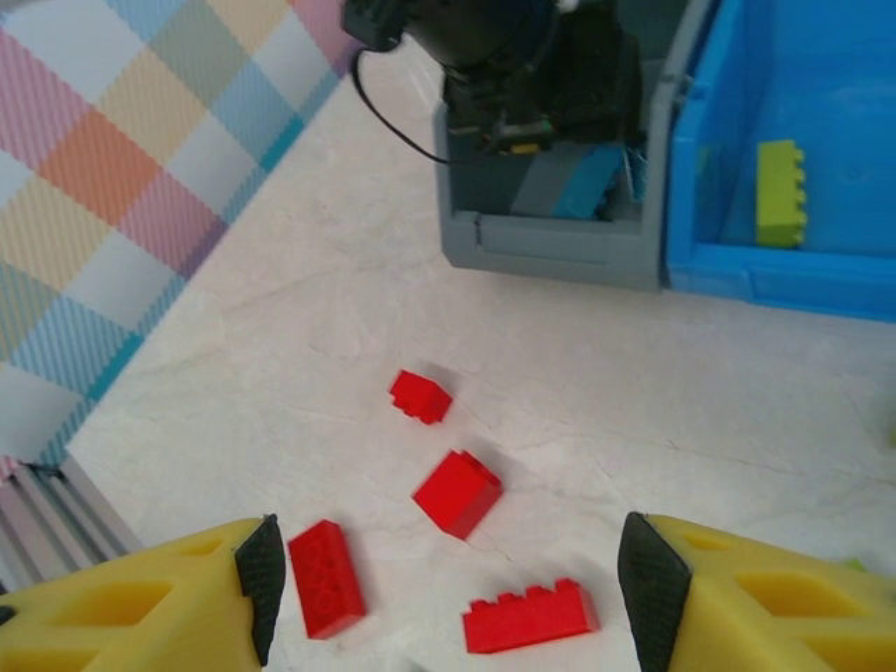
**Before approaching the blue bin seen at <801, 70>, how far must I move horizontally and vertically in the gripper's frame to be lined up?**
right 25.2cm, up 7.2cm

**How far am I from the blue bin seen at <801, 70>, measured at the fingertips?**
about 44.8cm

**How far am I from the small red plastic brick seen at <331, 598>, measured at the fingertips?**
about 27.8cm

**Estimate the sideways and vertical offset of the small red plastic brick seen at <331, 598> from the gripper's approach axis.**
left 6.9cm, down 21.7cm

